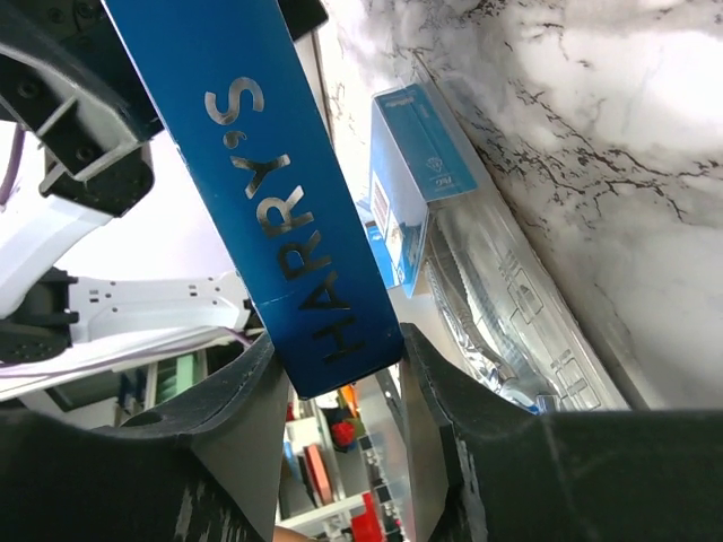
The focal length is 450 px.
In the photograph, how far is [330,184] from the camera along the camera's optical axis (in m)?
0.117

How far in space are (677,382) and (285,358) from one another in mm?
97

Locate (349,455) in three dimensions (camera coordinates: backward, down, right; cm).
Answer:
(-237.1, 97.8, -8.0)

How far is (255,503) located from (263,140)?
82mm

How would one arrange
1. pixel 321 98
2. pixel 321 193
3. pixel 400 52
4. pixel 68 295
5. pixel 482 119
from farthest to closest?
pixel 68 295 → pixel 321 98 → pixel 400 52 → pixel 482 119 → pixel 321 193

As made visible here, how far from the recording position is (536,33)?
12.0 centimetres

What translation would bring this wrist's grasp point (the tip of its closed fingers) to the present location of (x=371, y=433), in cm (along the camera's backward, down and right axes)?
(-77.8, 31.5, 2.0)

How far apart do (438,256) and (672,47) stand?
0.417ft

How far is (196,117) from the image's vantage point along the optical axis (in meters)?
0.107

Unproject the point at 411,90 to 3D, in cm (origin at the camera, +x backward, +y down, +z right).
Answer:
(-20.1, -8.3, 2.1)

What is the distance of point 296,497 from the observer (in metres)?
2.177

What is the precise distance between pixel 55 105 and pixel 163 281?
0.389 metres

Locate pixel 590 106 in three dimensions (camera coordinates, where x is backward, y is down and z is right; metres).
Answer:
(-0.109, -0.041, 0.056)

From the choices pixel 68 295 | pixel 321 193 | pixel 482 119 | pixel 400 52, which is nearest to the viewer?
pixel 321 193

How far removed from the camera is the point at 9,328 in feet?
1.382

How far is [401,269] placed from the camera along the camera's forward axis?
9.24 inches

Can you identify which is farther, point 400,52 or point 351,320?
point 400,52

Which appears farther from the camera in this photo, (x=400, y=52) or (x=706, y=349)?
(x=400, y=52)

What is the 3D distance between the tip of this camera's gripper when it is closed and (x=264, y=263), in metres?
0.043

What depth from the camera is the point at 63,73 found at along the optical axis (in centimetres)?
14.4

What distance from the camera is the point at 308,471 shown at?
213.8 centimetres

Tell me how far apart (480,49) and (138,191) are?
0.917 ft

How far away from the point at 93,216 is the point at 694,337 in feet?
1.242

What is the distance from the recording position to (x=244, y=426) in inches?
3.01

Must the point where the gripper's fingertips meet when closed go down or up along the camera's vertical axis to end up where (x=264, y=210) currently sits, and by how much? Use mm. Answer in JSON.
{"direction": "up", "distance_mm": 36}

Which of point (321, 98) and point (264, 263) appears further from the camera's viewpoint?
point (321, 98)

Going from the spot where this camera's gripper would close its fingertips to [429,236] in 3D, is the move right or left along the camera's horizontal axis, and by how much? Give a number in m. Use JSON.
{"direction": "right", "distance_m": 0.034}
